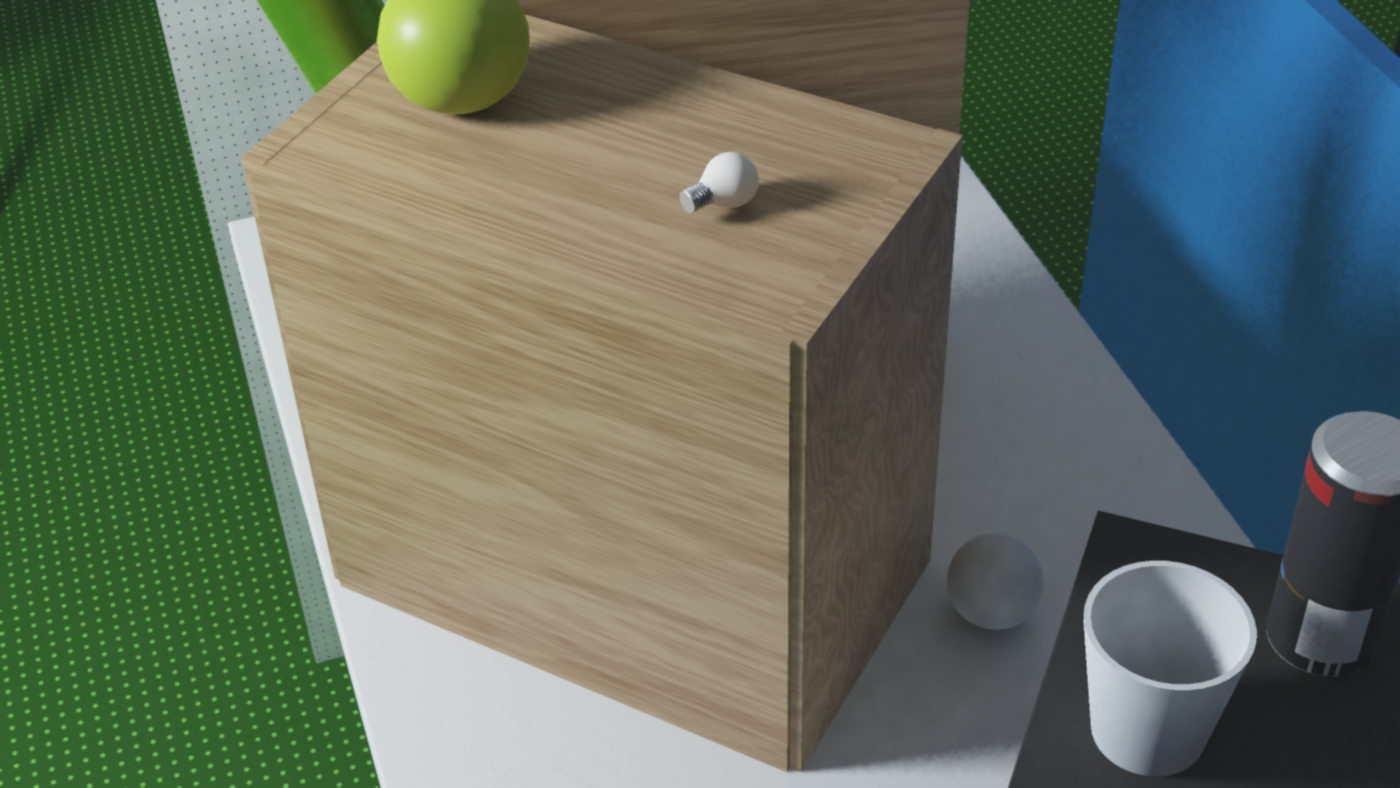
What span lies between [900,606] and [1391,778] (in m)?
0.342

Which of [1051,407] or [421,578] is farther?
[1051,407]

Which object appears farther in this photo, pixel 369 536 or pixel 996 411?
pixel 996 411

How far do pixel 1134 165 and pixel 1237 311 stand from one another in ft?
0.590

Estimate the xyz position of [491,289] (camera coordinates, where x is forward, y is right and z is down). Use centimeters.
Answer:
(98.4, -10.2, -5.1)

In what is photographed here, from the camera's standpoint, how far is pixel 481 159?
3.333 ft

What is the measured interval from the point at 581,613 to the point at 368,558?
0.153m

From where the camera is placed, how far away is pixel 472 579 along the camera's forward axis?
1155 millimetres

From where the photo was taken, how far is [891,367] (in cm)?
103.4

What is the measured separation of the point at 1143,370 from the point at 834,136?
2.766 feet

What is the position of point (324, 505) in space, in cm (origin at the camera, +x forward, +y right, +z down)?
(118.3, -22.1, 6.6)

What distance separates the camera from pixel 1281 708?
3.159 ft

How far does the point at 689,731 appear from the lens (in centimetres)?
114.3

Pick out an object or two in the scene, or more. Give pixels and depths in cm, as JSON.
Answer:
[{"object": "can", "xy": [1341, 548], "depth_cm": 91.4}, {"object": "cup", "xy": [1162, 645], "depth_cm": 95.4}]

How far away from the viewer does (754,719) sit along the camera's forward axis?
110.4cm

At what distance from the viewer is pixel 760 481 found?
97.5 cm

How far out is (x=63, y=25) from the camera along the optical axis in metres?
3.075

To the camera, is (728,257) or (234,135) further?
(234,135)
